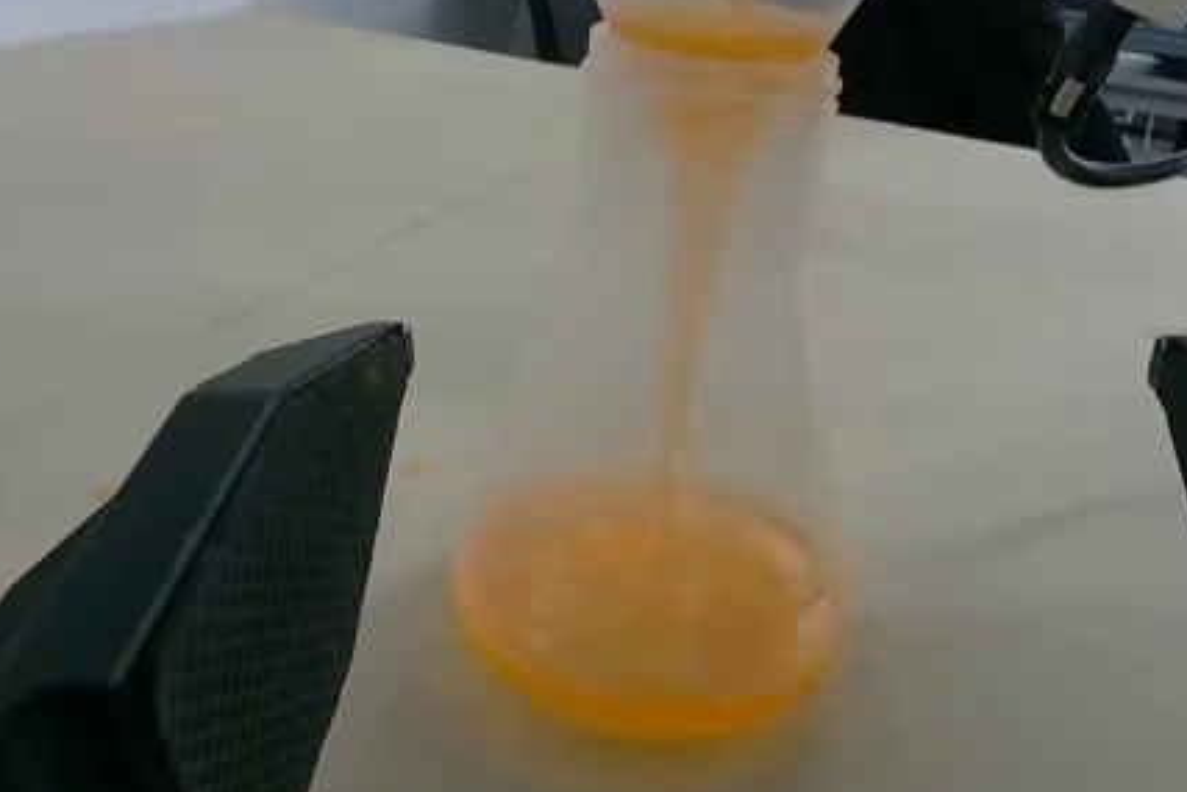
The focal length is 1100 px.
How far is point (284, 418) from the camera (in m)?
0.073
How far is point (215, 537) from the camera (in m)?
0.063
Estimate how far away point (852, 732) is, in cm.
22.3
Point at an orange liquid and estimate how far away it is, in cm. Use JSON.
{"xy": [593, 629], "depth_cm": 23.5}
